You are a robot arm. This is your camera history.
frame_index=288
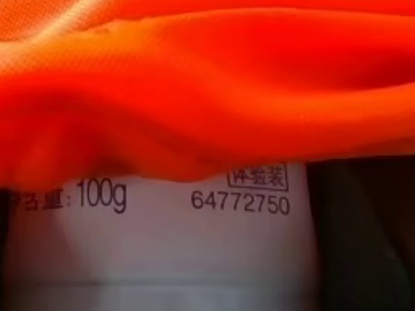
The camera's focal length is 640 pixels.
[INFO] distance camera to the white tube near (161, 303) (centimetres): 7
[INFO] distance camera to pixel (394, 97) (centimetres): 6
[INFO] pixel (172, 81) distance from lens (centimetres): 6
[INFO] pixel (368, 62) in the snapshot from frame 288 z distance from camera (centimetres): 7
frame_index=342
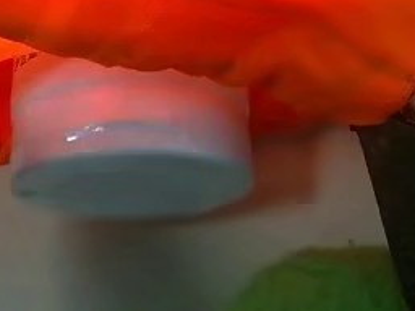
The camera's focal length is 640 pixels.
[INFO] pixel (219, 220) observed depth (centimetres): 11
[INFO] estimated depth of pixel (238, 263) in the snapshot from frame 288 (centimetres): 7
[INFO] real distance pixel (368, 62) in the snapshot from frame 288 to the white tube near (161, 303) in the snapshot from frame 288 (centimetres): 3
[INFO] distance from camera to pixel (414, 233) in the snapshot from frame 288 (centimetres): 7
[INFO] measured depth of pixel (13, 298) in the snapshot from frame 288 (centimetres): 7
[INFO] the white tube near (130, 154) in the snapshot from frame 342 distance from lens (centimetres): 8
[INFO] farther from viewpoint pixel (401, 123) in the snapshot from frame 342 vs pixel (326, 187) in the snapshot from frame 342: pixel (326, 187) in the snapshot from frame 342
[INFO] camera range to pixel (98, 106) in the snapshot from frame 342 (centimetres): 8
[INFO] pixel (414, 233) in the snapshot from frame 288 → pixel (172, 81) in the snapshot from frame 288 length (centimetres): 3
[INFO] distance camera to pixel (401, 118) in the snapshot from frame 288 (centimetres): 6
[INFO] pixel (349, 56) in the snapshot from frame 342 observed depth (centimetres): 8
